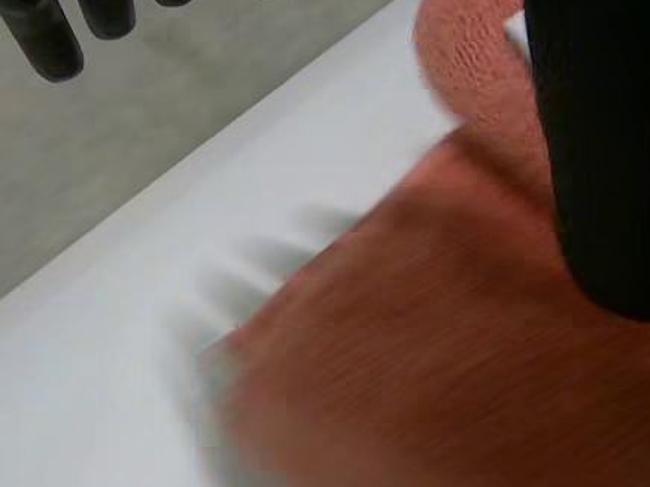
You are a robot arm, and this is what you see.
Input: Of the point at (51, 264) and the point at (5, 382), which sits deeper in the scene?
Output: The more distant is the point at (51, 264).
